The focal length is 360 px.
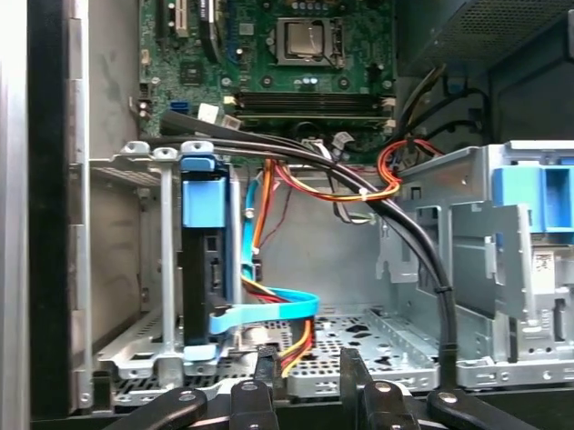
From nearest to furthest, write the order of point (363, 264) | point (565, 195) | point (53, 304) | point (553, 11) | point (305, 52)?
point (53, 304), point (565, 195), point (553, 11), point (305, 52), point (363, 264)

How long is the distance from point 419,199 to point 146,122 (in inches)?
10.08

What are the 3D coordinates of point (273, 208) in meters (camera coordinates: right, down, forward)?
(-0.014, -0.006, 0.360)

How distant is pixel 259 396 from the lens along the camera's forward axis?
0.10m

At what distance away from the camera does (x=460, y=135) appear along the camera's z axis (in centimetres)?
36.8

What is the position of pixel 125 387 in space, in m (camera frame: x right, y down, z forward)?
(-0.087, 0.093, 0.190)

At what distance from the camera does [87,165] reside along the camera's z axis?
18.7cm

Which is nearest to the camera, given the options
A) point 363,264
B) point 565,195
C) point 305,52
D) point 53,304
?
point 53,304

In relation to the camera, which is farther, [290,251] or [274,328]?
[290,251]

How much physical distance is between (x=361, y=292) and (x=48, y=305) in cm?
27.3

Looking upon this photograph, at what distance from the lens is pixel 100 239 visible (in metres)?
0.26

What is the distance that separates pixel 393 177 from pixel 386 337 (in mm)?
131

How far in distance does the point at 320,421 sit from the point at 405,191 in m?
0.21

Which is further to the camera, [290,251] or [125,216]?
[290,251]

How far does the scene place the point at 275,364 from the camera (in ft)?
0.47

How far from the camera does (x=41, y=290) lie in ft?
0.58

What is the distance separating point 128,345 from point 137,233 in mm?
142

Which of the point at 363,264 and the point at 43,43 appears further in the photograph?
the point at 363,264

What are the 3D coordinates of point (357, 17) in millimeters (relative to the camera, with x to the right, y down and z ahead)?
(70, -195, 355)

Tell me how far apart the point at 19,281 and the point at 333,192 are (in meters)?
0.22

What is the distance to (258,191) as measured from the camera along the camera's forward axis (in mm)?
292

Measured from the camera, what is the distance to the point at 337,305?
36.2cm

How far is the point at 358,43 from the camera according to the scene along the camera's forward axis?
1.162 feet
